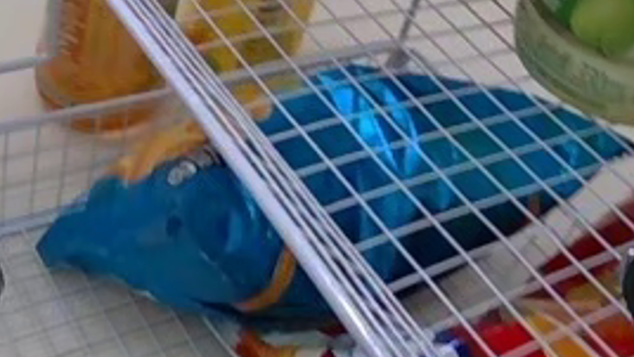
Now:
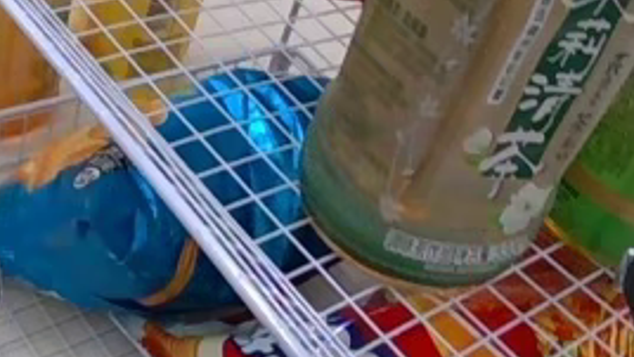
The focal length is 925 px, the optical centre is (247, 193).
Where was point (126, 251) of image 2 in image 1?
[219, 252]
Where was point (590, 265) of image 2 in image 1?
out of view
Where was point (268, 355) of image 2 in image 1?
out of view
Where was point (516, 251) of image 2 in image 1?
out of view
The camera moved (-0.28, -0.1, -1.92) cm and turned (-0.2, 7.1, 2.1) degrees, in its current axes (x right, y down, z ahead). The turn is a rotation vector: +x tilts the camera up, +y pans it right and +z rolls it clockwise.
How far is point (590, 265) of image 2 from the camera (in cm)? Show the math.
In image 1: out of view, so can't triangulate
Estimated depth ≈ 24.7 cm
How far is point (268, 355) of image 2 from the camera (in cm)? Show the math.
In image 1: out of view, so can't triangulate
Estimated depth ≈ 28.1 cm
